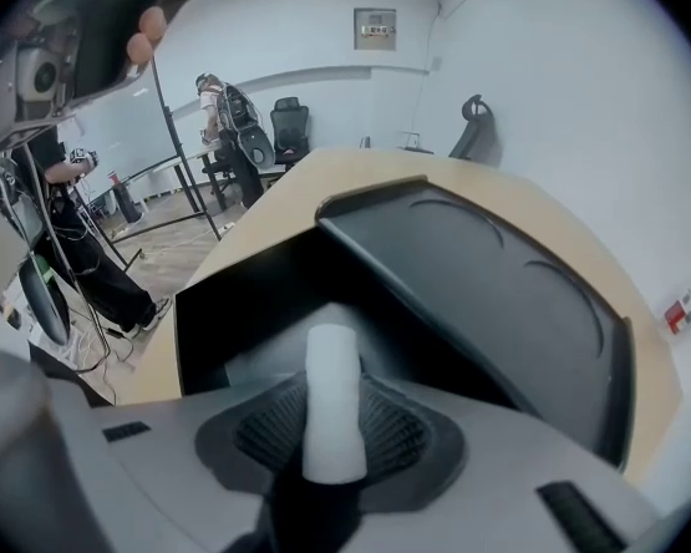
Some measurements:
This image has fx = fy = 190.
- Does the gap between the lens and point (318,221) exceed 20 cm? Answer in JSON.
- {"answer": false}
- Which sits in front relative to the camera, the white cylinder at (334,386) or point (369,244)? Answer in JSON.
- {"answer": "white cylinder at (334,386)"}
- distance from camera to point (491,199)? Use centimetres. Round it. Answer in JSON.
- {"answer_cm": 38}
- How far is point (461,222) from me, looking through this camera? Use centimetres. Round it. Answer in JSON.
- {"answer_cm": 15}
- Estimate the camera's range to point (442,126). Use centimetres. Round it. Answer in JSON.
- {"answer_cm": 151}
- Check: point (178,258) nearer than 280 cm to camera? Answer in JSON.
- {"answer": true}
